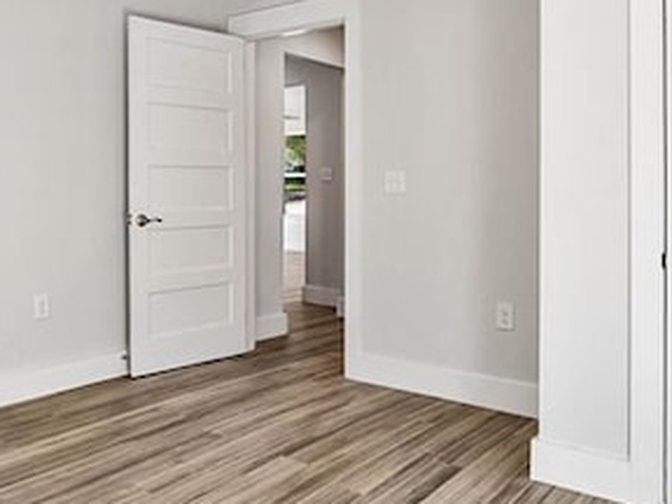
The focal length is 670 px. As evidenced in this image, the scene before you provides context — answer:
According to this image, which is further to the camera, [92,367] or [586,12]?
[92,367]

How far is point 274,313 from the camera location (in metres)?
5.26

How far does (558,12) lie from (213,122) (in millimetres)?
2444

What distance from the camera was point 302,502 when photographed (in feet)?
8.25

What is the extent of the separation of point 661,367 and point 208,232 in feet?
9.28

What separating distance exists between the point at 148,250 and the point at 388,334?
1.53 metres

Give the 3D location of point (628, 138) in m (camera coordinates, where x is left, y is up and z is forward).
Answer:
(-1.07, 0.42, 2.52)

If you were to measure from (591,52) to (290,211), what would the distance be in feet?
32.4

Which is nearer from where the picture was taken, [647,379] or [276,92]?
[647,379]

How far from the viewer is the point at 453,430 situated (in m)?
3.31

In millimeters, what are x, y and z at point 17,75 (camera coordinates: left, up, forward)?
(1708, 944, 3437)

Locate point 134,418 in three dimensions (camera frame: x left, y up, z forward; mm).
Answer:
(998, -810, 3332)

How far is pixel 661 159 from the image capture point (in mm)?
2459

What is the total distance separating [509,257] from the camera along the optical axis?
3.61 m

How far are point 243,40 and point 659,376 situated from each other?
330 cm

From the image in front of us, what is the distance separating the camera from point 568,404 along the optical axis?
2.73 m

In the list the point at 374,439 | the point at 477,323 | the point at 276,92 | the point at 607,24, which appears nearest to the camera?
the point at 607,24

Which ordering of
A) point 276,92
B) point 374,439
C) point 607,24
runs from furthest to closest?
point 276,92, point 374,439, point 607,24

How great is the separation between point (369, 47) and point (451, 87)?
597mm

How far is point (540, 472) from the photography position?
2773 mm

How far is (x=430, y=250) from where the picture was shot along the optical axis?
3884mm

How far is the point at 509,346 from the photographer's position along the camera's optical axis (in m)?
3.63
